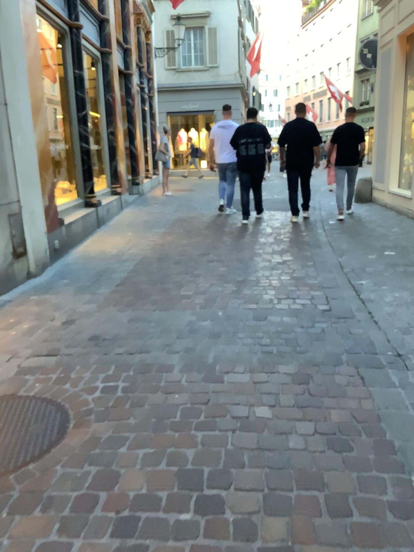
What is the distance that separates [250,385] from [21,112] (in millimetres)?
3422

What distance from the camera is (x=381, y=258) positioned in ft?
15.6

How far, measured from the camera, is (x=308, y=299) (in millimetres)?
3705

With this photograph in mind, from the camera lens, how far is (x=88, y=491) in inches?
67.4

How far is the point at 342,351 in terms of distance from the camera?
2.78 metres

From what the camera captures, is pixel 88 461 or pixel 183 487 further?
pixel 88 461

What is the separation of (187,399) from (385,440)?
36.4 inches

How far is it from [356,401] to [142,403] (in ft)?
3.42

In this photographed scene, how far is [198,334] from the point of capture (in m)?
3.12

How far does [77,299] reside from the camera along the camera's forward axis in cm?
395

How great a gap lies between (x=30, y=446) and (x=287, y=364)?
140 cm

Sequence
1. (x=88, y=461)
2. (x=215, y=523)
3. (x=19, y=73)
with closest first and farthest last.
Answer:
(x=215, y=523)
(x=88, y=461)
(x=19, y=73)

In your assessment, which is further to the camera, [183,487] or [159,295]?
[159,295]

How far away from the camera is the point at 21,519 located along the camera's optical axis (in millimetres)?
1602

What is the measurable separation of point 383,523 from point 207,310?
2.18 m

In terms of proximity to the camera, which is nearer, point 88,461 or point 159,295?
point 88,461

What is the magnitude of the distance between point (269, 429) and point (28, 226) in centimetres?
338

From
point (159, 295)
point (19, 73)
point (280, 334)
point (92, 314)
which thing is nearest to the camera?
point (280, 334)

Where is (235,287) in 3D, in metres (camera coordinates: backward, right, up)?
(-4.11, 0.26, -0.15)

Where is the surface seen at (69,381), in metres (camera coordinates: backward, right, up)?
(-2.58, -0.76, -0.62)

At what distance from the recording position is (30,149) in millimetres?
4441

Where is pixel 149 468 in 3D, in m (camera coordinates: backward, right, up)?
(-1.81, -0.22, -0.77)

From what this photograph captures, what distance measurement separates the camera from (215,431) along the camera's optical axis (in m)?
2.03
